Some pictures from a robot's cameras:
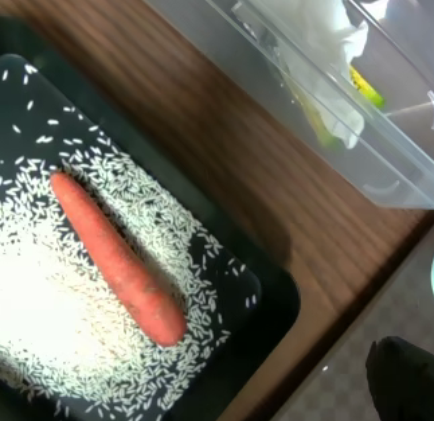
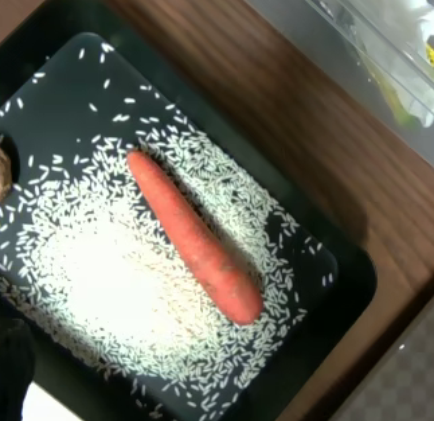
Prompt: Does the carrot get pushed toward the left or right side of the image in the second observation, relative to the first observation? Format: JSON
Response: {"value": "right"}

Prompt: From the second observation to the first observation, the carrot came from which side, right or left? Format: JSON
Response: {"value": "right"}

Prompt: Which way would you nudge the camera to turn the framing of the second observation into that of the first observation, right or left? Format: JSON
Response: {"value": "right"}

